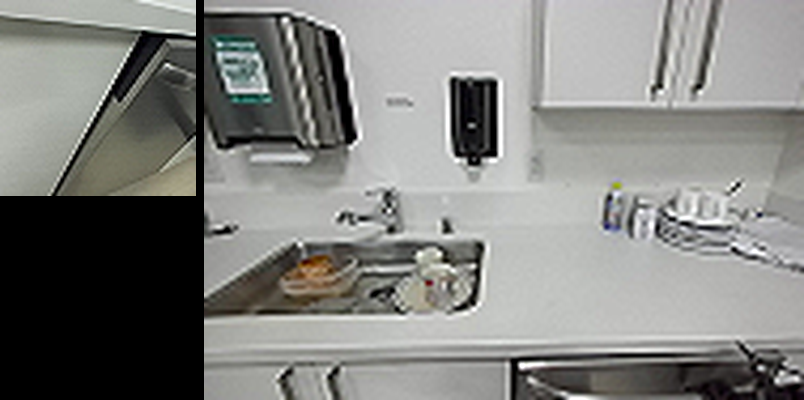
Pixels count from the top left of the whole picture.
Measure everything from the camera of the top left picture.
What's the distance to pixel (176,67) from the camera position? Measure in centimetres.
~47.1 cm

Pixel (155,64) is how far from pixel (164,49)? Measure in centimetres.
~3.1 cm

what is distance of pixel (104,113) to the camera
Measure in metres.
~0.520 m

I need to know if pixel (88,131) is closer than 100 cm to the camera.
yes

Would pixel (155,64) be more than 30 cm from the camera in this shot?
yes

